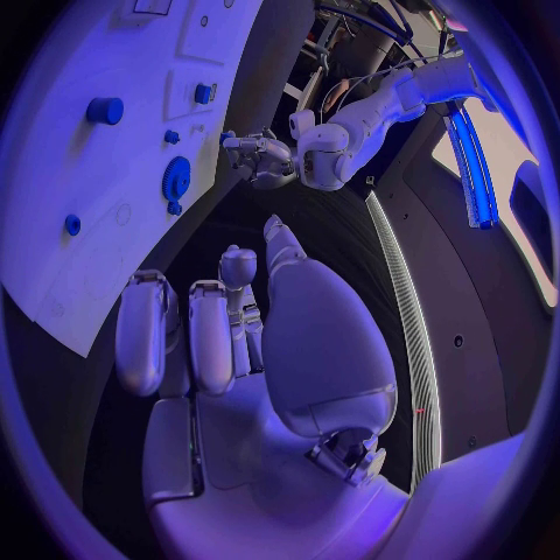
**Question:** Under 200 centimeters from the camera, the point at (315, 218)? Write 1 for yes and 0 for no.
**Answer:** 1

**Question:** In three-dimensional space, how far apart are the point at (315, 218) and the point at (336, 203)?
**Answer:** 0.654 meters

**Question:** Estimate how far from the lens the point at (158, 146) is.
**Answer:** 0.139 meters

